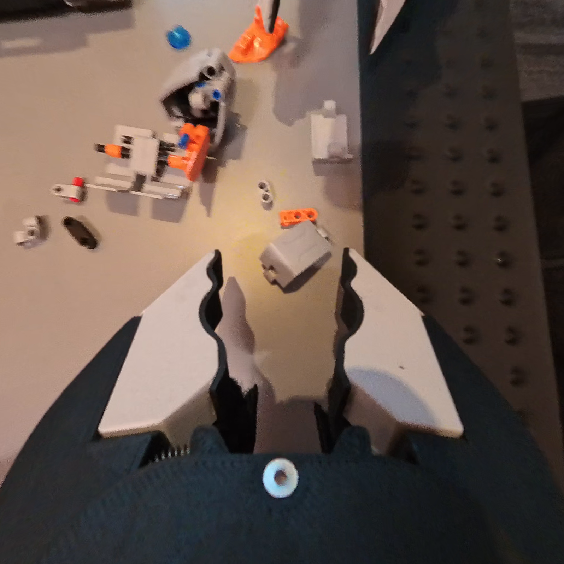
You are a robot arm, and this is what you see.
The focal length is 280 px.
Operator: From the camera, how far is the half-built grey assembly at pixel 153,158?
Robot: 17.6 cm
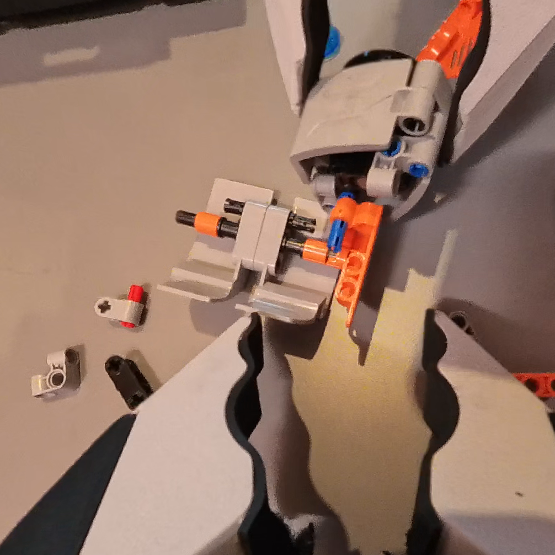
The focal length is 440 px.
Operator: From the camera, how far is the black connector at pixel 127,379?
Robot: 16.2 cm
